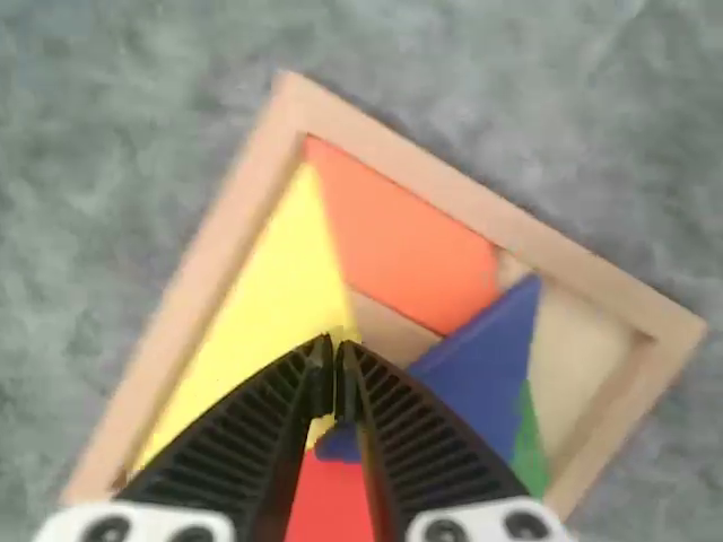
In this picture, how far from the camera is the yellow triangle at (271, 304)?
13.3 cm.
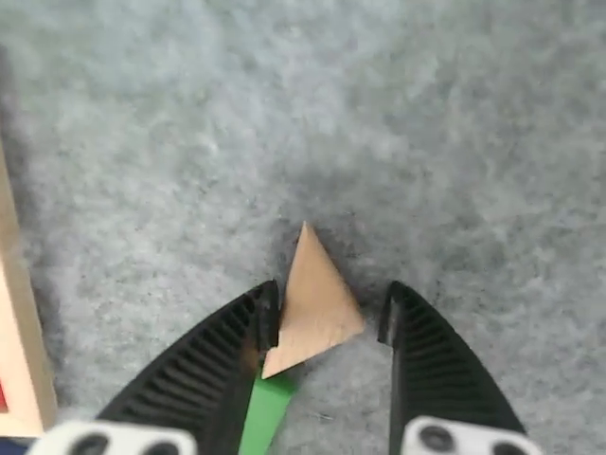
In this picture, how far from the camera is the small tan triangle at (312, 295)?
12.1 cm.
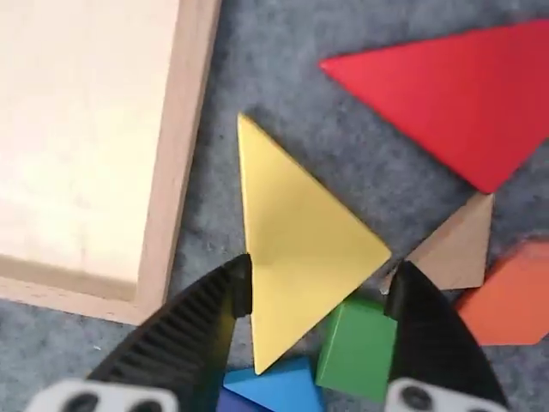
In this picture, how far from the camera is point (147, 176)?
13.0 cm.
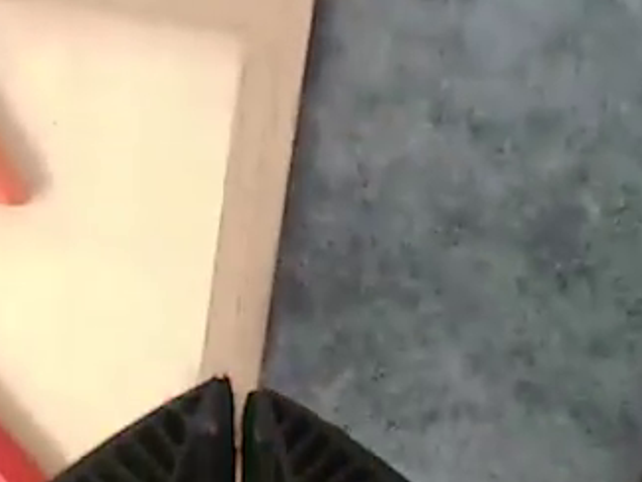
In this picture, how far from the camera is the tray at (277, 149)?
13.8 cm.
